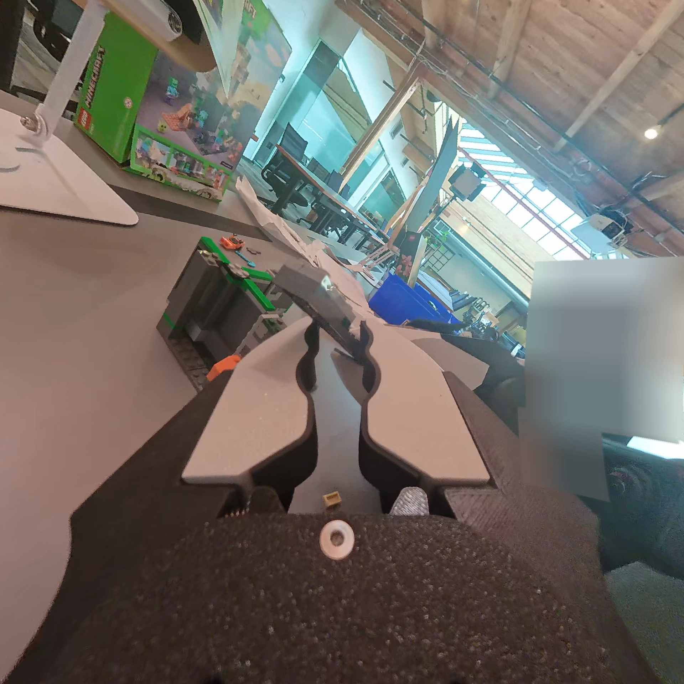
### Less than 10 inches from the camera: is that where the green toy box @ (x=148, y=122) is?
no

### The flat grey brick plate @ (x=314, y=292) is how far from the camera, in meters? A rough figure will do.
0.09 meters

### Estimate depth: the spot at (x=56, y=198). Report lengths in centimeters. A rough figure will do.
25 centimeters

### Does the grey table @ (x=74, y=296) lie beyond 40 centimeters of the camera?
no

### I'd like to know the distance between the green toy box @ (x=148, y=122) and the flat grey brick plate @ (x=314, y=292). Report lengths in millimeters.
443 millimeters

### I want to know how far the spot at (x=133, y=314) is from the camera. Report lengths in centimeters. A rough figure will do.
22 centimeters

